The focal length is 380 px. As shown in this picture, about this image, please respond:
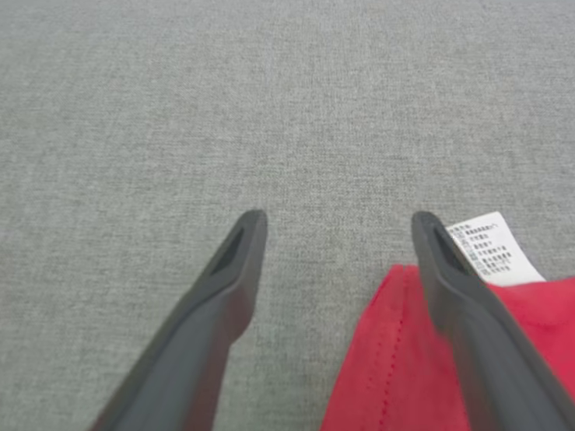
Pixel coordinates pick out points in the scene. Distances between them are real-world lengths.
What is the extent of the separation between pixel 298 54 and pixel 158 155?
84 millimetres

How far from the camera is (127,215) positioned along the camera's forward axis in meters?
0.16

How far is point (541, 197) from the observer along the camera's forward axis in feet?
0.44

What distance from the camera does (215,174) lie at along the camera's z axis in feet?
0.53

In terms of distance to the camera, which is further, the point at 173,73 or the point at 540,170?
the point at 173,73

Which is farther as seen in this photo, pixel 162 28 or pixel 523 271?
pixel 162 28

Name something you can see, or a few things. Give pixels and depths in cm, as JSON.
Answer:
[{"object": "white label", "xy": [487, 248], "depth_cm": 13.0}]

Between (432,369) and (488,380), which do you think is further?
(432,369)

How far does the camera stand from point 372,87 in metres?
0.17

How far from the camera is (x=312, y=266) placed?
0.452ft

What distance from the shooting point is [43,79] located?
0.20m

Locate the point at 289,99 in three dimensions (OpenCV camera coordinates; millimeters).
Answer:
(1, -54, 176)

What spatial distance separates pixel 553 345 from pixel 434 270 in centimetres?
6.7

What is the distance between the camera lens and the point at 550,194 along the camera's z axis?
135 mm

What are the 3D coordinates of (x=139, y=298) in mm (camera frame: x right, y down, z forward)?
(-50, 28, 142)

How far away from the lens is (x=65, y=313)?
14.4 cm

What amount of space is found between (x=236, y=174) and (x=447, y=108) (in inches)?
3.87

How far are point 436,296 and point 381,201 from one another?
0.226 feet
